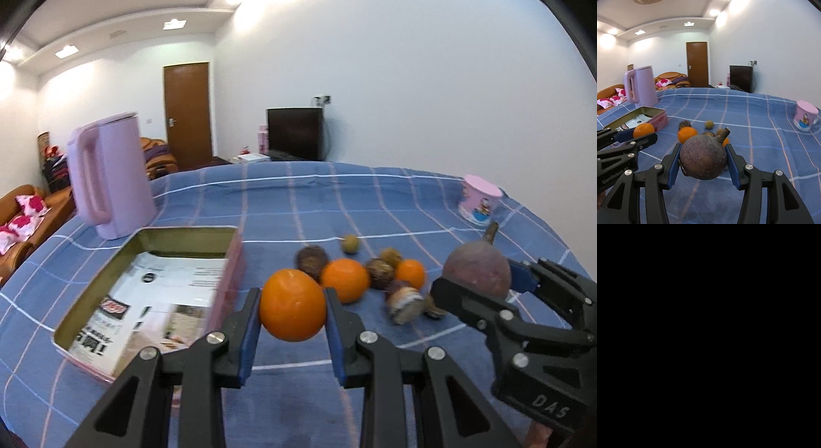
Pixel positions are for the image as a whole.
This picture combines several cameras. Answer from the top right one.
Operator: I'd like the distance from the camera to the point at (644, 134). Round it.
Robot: It's 5 in away.
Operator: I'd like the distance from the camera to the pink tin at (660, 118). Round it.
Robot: It's 12 in away.
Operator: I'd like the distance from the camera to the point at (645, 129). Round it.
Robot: It's 6 in away.
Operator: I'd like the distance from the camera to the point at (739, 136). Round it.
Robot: It's 11 in away.
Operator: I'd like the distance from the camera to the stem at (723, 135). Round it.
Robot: It's 4 in away.
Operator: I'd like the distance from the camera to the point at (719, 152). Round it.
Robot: It's 4 in away.
